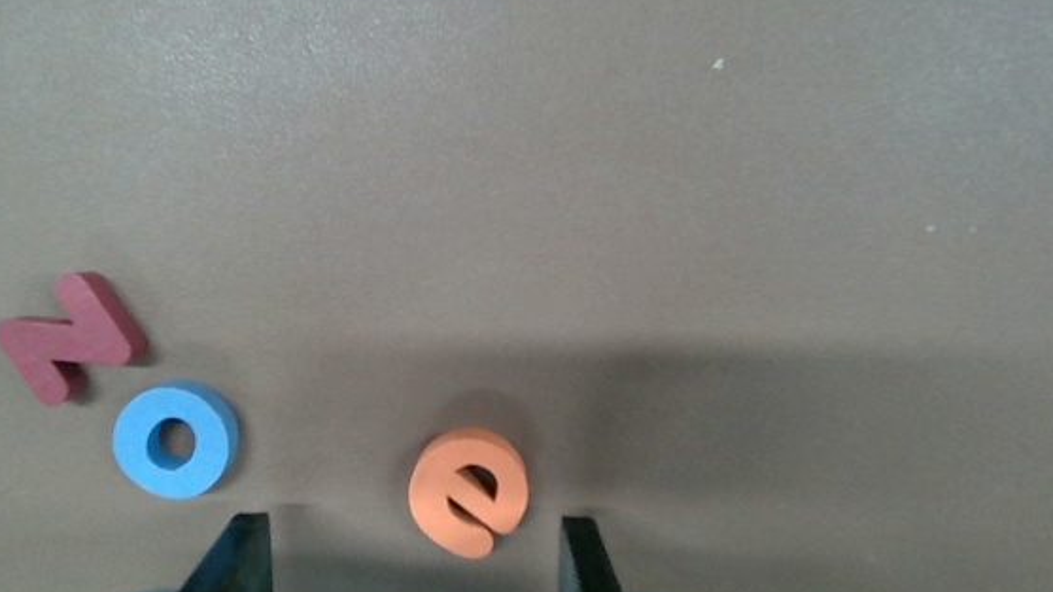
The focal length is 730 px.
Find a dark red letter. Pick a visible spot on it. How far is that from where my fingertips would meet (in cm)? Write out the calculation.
Where the fingertips would meet: pixel (419, 551), depth ≈ 16.4 cm
Dark red letter: pixel (72, 335), depth ≈ 15.7 cm
Forward = object depth - fingertip depth = 15.7 - 16.4 = -0.7 cm
Right of the fingertips ≈ -7.4 cm
Down from the fingertips ≈ -4.9 cm
Total distance = sqrt(forward^2 + right^2 + down^2) = sqrt((-0.7)^2 + (-7.4)^2 + (-4.9)^2) = 8.9 cm
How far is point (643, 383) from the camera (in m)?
0.16
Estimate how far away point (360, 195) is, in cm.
15.9
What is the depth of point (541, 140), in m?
0.16
